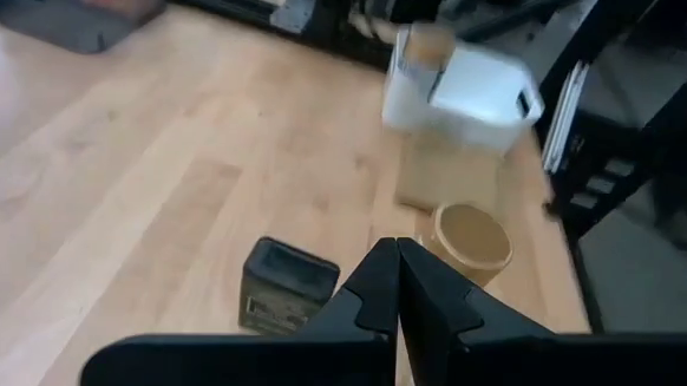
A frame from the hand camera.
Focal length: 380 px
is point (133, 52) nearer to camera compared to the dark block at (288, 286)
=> no
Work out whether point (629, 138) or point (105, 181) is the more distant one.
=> point (629, 138)
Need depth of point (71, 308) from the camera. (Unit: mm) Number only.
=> 273
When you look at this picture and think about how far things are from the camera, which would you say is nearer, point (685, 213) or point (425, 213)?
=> point (425, 213)
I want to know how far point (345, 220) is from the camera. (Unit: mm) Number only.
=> 385
